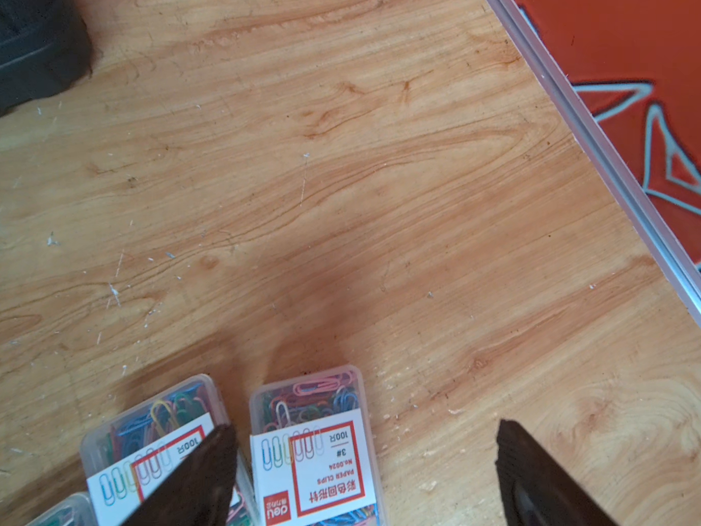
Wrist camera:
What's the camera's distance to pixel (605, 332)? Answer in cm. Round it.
21
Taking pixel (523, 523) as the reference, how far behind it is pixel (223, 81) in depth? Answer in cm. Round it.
14
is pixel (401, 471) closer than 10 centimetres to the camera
nope
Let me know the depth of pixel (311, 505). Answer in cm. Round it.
15
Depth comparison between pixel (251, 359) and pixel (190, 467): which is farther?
pixel (251, 359)
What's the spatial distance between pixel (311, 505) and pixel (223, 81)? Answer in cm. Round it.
23
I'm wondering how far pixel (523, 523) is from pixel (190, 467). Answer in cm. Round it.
8
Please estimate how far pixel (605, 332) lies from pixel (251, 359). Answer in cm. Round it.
21
